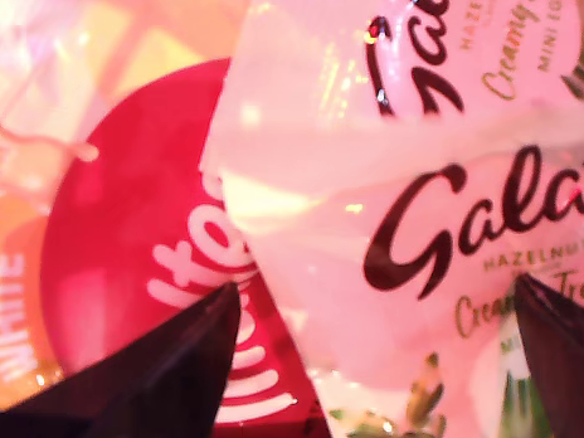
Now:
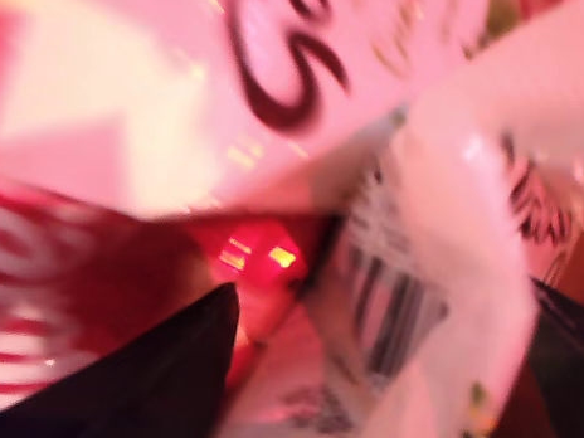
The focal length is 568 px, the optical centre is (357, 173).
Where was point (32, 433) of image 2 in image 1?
on the gripper
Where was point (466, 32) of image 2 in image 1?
[564, 67]
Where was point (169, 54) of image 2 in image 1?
[323, 90]
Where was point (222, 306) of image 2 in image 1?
on the gripper
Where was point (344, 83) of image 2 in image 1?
[460, 108]
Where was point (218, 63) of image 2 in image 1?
[359, 95]
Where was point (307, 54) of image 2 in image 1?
[428, 87]
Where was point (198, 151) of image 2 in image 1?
[345, 164]
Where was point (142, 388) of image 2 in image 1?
on the gripper
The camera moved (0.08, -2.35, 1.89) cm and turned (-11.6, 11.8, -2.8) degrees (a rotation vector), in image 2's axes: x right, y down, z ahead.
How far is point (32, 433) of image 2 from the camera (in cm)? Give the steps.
Same point in image 1: it moves with the camera, so can't triangulate
Depth ≈ 6.6 cm
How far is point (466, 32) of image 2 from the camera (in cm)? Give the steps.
Same point in image 1: (564, 67)
Lens distortion: small
Without the rotation = (564, 67) rotated by (11.6, -11.8, 2.8) degrees = (454, -42)
Shift in y = -42 − 32 = -74 px
Pixels from centre = -42 − 173 = -215 px
Depth = (focal length × move down − pixels from centre × move ahead) ÷ shift = (568 × (-2.35) − (-215) × 1.89) ÷ (-74) = (-1334.8 − (-406.35)) ÷ (-74) = -928.45 ÷ (-74) = 12.5 cm
